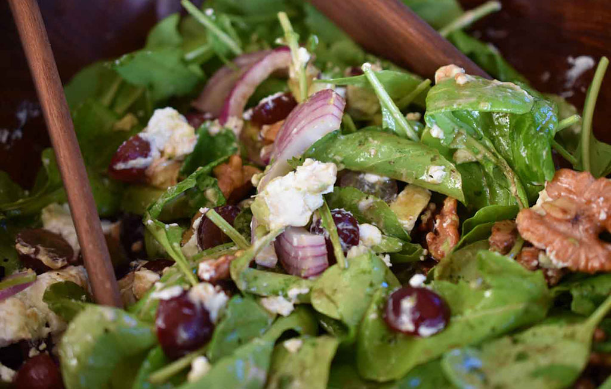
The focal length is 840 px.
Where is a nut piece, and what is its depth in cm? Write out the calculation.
Location: (444, 230)
Edge pixels: (437, 259), (453, 198)
Apparent size = sqrt((453 - 437)**2 + (259 - 198)**2) = 63 px
Actual size ~ 2.0 cm
Depth = focal length * actual size / apparent size = 840 * 2.0 / 63 = 26.7 cm
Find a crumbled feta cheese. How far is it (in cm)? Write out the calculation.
Location: (295, 195)
Edge pixels: (258, 220), (336, 166)
Apparent size = sqrt((336 - 258)**2 + (220 - 166)**2) = 95 px
Actual size ~ 2.9 cm
Depth = focal length * actual size / apparent size = 840 * 2.9 / 95 = 25.6 cm
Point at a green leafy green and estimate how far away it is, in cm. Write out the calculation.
Location: (466, 319)
Edge pixels: (358, 360), (543, 279)
Apparent size = sqrt((543 - 358)**2 + (360 - 279)**2) = 202 px
Actual size ~ 5.5 cm
Depth = focal length * actual size / apparent size = 840 * 5.5 / 202 = 22.9 cm
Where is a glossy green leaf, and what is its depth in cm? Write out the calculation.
Location: (388, 159)
Edge pixels: (317, 141), (460, 177)
Apparent size = sqrt((460 - 317)**2 + (177 - 141)**2) = 147 px
Actual size ~ 4.8 cm
Depth = focal length * actual size / apparent size = 840 * 4.8 / 147 = 27.4 cm
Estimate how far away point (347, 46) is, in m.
0.334
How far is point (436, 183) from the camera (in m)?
0.265
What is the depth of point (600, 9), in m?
0.306
